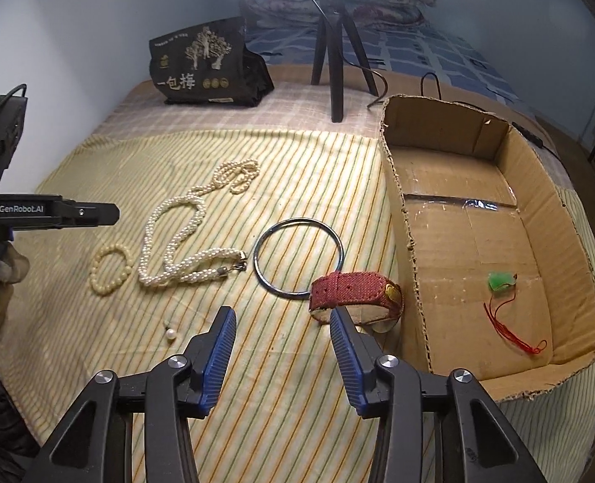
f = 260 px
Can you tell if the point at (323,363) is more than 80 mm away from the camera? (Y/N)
Y
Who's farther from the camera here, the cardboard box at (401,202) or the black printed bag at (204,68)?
black printed bag
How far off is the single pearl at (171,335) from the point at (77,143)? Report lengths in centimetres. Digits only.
53.7
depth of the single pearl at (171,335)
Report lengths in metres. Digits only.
0.171
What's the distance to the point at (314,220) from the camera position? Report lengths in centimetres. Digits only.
21.4
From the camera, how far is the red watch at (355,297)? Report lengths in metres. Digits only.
0.127
